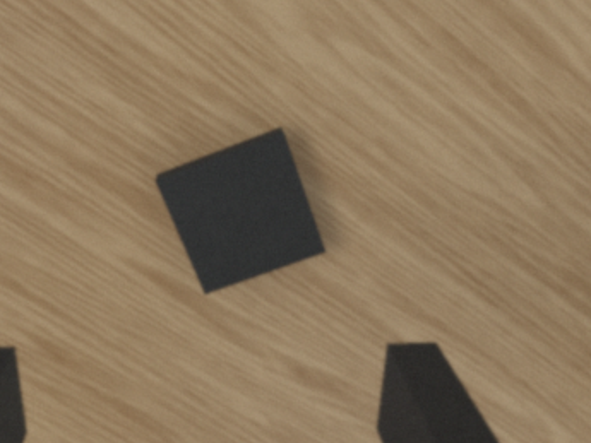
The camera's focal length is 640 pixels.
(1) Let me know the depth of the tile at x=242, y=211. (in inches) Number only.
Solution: 9.0
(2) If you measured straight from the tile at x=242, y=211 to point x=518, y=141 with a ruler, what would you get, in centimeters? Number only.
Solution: 10.1
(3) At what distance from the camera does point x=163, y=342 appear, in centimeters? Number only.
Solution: 25.2
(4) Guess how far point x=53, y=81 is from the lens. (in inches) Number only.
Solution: 8.4
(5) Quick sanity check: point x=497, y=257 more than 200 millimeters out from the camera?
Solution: Yes.
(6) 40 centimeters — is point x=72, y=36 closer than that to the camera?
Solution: Yes.
